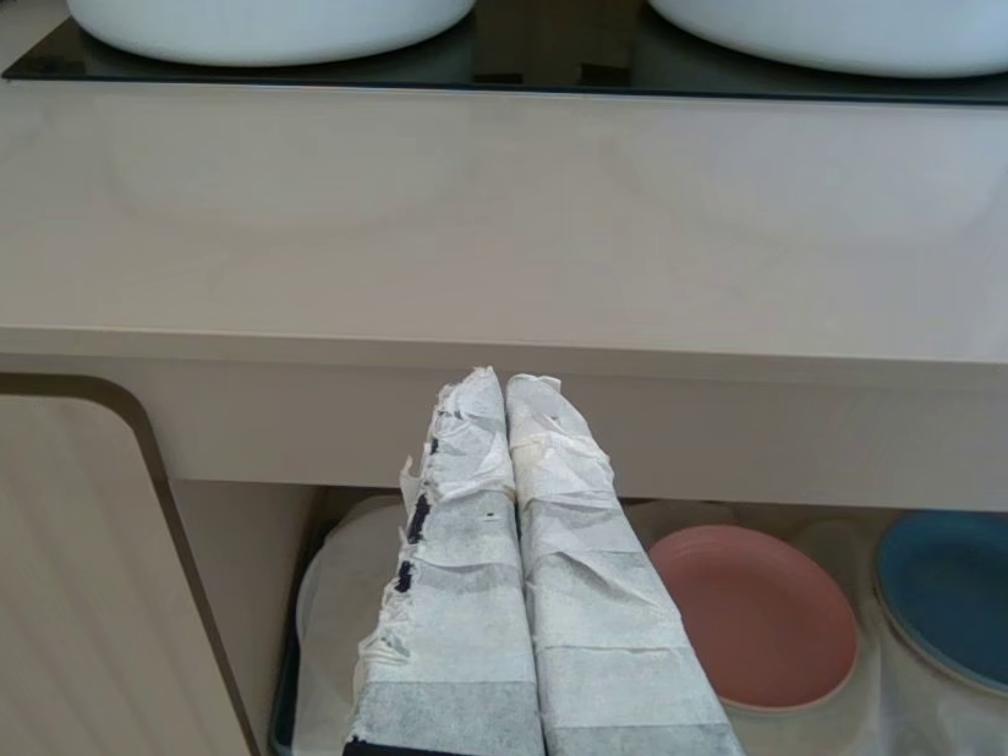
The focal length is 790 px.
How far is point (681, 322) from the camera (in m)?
0.338
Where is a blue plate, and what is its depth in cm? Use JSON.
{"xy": [992, 600], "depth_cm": 73.3}
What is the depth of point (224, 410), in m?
0.371
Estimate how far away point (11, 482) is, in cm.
40.0
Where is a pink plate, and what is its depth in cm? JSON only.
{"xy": [760, 618], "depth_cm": 73.0}
